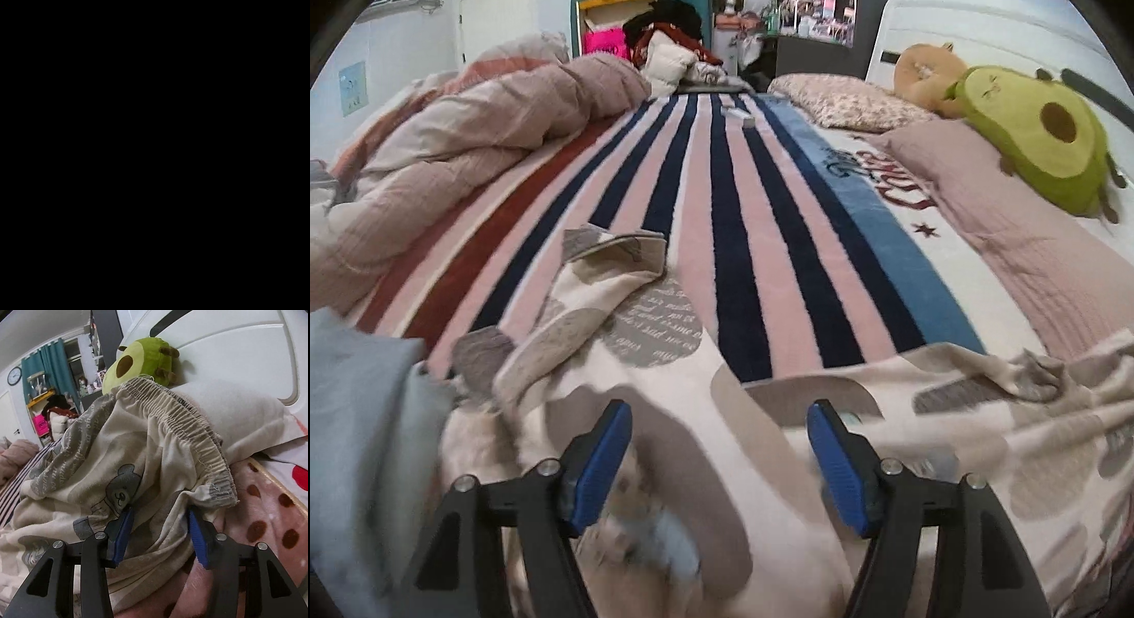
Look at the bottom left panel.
Given 200 mm, is the dotted pink blanket located at (275, 511) nearer the camera than that?
Yes.
How far does the camera sit from the pants located at (137, 452)?
It's roughly 112 mm from the lens.
Could you figure out which of the spot at pixel (99, 362) and the elastic waistband located at (185, 424) is farther away?
That would be the spot at pixel (99, 362).
Find the depth of the spot at pixel (72, 493).
Roughly 104 mm.
Check whether the distance from the camera to the spot at pixel (179, 491) exceeds 200 mm.
No.
Need to know the nearer one: the spot at pixel (82, 399) or the spot at pixel (56, 526).
That's the spot at pixel (56, 526).
depth of the spot at pixel (132, 595)
About 77 mm from the camera.
